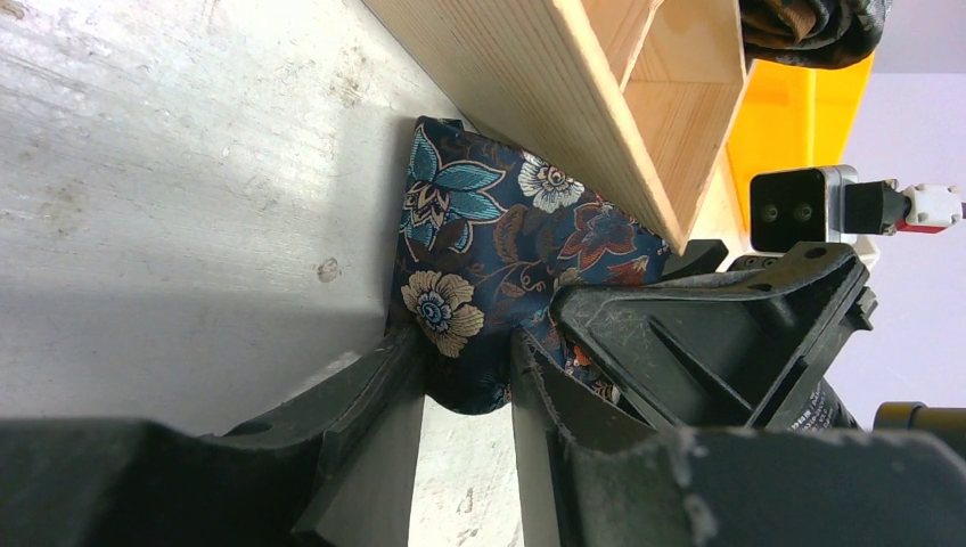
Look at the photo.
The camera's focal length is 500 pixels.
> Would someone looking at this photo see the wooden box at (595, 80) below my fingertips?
No.
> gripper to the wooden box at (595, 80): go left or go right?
Easy: right.
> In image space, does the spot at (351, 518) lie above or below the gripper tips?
In the picture, the spot at (351, 518) is below the gripper tips.
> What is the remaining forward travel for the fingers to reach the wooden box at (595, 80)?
Estimated 2.5 centimeters.
